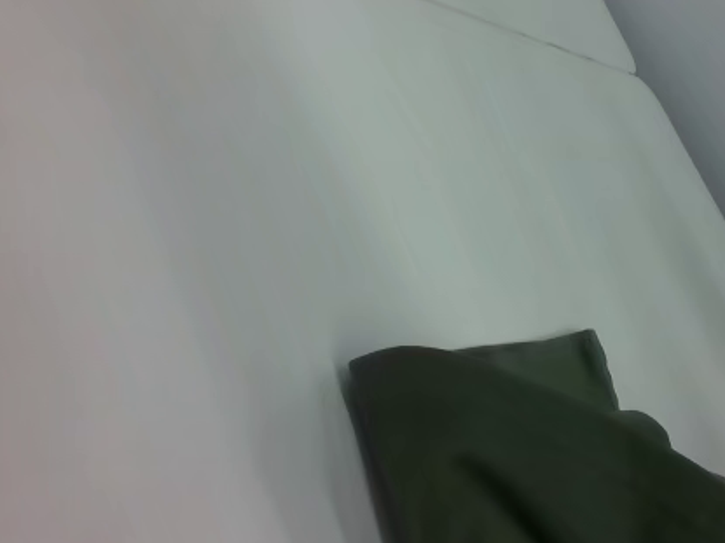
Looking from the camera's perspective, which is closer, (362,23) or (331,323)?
(331,323)

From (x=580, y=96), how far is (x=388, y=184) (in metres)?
0.308

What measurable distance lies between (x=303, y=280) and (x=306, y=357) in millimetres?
34

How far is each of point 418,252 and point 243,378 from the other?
0.146 metres

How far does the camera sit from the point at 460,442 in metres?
0.377

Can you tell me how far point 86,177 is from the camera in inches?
13.54

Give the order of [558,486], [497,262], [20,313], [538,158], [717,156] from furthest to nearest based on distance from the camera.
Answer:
1. [717,156]
2. [538,158]
3. [497,262]
4. [558,486]
5. [20,313]

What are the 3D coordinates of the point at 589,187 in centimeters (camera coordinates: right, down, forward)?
(14.5, -5.4, 67.1)

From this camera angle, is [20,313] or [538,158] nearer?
[20,313]

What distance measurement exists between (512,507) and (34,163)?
200mm

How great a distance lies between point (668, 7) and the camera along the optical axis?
0.907 metres

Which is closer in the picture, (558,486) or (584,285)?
(558,486)

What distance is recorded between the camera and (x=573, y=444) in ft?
1.288

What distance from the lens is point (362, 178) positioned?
468 millimetres

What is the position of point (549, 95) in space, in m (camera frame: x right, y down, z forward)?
(0.124, -0.118, 0.700)

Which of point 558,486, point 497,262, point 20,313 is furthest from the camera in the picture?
point 497,262

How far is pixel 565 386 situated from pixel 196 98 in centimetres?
21.7

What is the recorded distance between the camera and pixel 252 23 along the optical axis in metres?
0.464

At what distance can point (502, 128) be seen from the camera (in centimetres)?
61.3

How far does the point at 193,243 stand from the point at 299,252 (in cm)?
5.4

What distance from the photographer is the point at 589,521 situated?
386 millimetres

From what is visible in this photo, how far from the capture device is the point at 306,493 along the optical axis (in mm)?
344

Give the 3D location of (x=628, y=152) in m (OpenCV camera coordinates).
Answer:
(0.192, -0.086, 0.761)
